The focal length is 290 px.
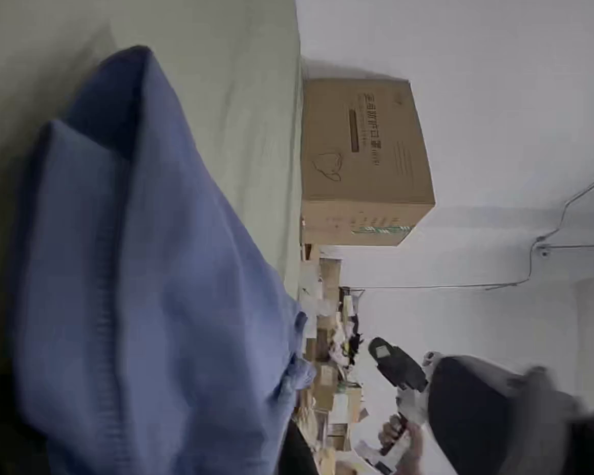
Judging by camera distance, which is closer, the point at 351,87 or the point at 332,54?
the point at 332,54

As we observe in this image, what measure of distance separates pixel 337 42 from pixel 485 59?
63.8cm

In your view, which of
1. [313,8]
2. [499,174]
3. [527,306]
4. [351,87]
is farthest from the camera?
[527,306]

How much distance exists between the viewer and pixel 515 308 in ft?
10.159

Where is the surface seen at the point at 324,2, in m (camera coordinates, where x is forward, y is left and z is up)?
(0.774, -0.107, 0.794)

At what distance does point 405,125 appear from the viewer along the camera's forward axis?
110.7 cm

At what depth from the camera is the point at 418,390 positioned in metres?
0.414

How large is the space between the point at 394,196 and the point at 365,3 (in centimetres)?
69.6

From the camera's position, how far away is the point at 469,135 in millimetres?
1369

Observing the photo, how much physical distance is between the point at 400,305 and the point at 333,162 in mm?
2622

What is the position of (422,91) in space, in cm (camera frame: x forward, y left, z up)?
(114.6, -58.0, 65.8)

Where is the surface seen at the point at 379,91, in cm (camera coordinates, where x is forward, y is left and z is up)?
(117.0, -37.7, 64.8)

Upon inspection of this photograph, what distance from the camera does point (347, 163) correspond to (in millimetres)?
1050

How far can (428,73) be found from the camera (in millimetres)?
1041

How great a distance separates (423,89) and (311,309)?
1073 mm

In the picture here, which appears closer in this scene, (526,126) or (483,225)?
(526,126)

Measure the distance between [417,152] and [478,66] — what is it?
498mm

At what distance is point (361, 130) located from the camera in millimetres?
1096

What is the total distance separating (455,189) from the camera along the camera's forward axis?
1.841 meters

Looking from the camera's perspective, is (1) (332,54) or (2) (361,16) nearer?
(2) (361,16)

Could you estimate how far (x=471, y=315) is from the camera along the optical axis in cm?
312.5

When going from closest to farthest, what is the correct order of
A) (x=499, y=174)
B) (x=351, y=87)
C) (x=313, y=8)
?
(x=313, y=8) → (x=351, y=87) → (x=499, y=174)

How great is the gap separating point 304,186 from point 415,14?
763mm
